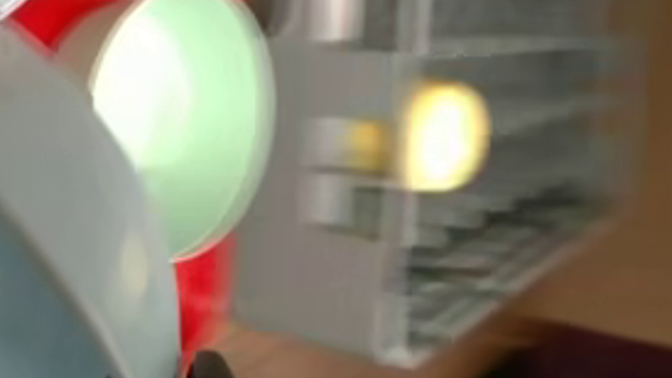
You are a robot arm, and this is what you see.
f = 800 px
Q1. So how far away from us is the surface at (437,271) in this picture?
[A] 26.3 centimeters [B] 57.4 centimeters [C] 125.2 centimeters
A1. [B] 57.4 centimeters

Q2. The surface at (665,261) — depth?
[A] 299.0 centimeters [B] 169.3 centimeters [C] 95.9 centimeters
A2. [C] 95.9 centimeters

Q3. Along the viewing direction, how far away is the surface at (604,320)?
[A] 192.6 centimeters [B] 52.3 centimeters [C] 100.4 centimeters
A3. [C] 100.4 centimeters

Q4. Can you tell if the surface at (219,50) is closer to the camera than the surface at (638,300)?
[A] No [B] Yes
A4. [B] Yes

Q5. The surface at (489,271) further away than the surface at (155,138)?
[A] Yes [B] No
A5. [A] Yes

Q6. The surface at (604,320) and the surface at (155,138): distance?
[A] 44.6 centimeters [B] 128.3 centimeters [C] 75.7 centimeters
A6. [C] 75.7 centimeters

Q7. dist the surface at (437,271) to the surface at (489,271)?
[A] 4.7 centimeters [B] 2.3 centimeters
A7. [A] 4.7 centimeters

